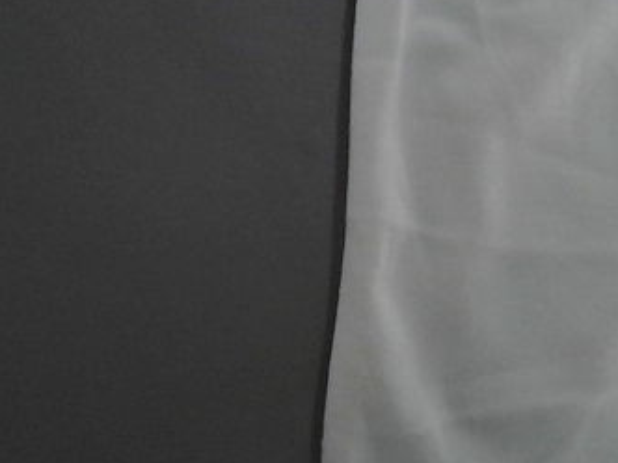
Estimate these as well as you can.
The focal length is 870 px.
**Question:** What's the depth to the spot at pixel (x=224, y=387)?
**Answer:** 169 mm

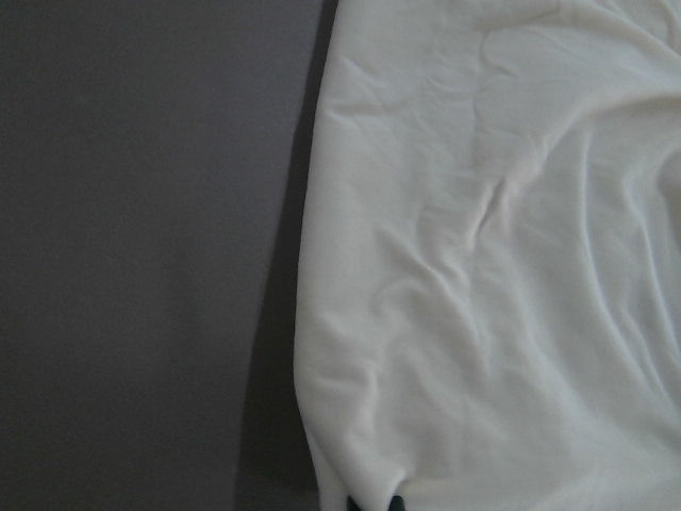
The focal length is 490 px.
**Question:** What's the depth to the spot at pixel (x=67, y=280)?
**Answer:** 144 mm

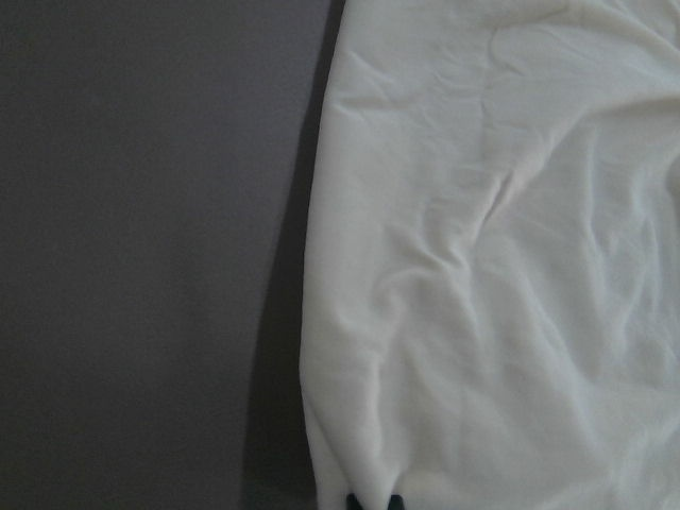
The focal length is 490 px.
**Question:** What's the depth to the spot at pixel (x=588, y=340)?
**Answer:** 224 mm

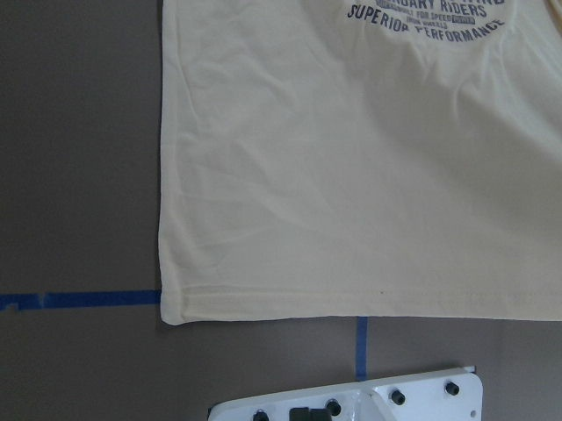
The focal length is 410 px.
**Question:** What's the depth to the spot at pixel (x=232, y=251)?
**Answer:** 293 mm

